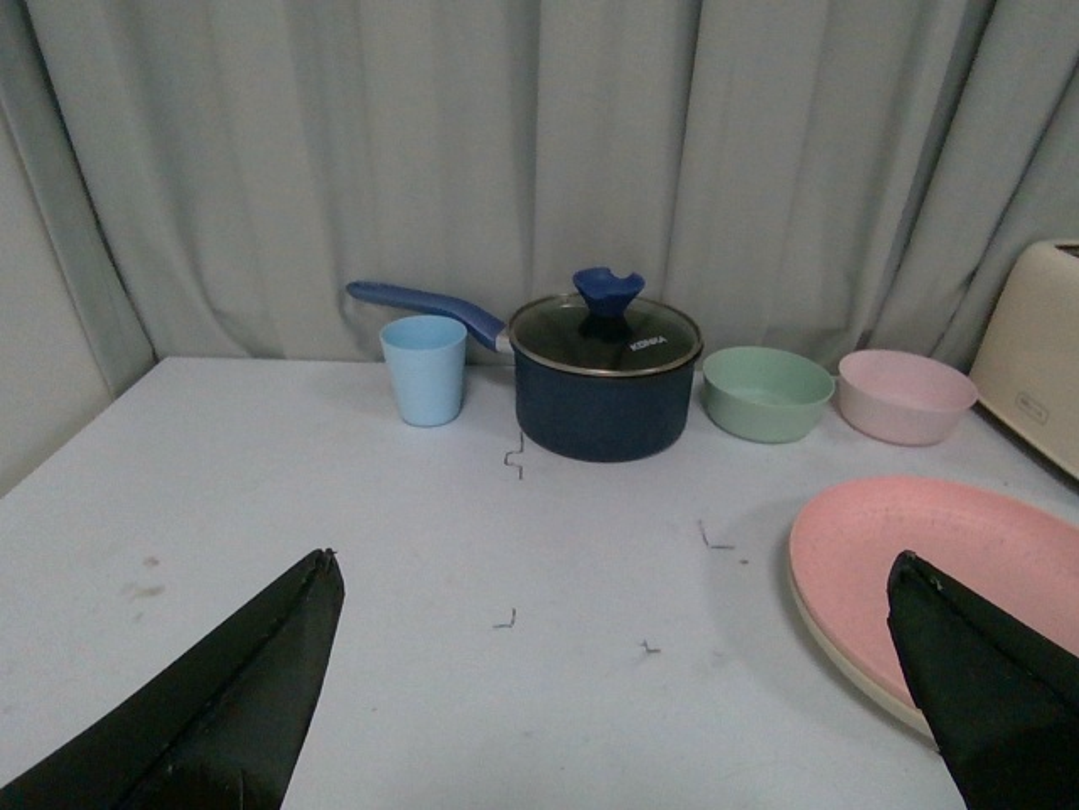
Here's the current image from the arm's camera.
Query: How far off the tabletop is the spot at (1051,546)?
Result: around 2.5 centimetres
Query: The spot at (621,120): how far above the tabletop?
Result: around 25.4 centimetres
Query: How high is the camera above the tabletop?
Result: around 33.5 centimetres
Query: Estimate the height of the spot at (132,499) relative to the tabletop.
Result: around 0.0 centimetres
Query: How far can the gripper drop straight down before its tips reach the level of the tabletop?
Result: around 26.4 centimetres
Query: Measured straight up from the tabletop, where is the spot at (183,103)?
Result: around 26.2 centimetres
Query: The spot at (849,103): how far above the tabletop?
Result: around 27.0 centimetres
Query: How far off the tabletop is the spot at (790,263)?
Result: around 12.8 centimetres
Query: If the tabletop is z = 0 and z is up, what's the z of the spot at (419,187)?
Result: around 19.5 centimetres
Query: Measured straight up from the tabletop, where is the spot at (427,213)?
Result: around 17.2 centimetres
